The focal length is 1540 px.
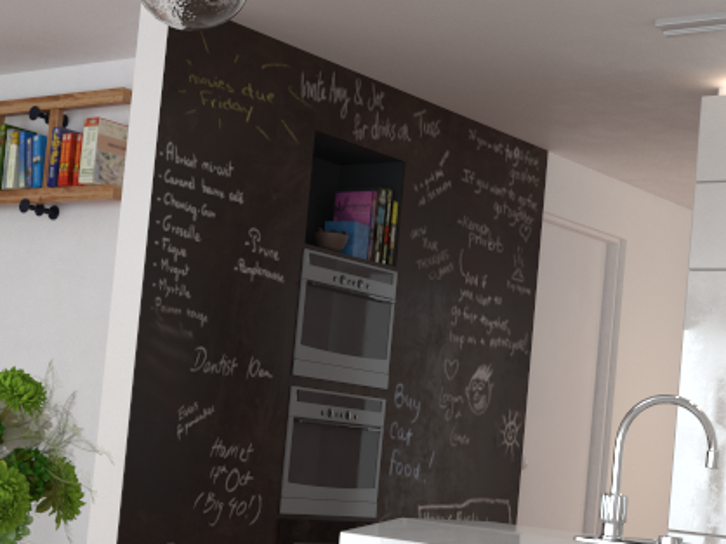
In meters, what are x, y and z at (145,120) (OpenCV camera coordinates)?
(-0.72, -0.50, 5.08)

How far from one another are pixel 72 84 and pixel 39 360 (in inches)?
43.7

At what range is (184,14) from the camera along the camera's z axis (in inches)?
78.9

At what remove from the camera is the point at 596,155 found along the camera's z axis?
7.05 metres

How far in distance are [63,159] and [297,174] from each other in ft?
3.08

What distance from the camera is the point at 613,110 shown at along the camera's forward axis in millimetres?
6172

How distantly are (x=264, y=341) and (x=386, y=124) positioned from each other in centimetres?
110

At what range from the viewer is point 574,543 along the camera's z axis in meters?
3.92

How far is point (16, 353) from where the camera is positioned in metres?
6.11

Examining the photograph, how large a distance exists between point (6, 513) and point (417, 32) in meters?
3.47

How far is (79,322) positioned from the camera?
592 centimetres

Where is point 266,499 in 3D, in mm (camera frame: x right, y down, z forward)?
(-345, 814, 5464)

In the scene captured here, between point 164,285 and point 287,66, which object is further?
point 287,66

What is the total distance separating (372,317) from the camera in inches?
235

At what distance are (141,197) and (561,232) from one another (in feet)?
9.29

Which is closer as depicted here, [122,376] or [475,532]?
[475,532]

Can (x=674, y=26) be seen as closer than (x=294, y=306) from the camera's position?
Yes

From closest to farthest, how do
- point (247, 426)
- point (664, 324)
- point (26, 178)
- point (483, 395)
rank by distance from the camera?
point (247, 426) → point (26, 178) → point (483, 395) → point (664, 324)

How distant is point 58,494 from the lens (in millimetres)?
2204

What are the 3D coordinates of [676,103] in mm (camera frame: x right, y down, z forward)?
(1183, -634, 5980)

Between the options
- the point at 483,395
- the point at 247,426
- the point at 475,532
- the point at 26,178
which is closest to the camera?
the point at 475,532

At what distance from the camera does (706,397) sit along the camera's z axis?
5394 millimetres

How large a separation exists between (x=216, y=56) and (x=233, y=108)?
0.62 feet
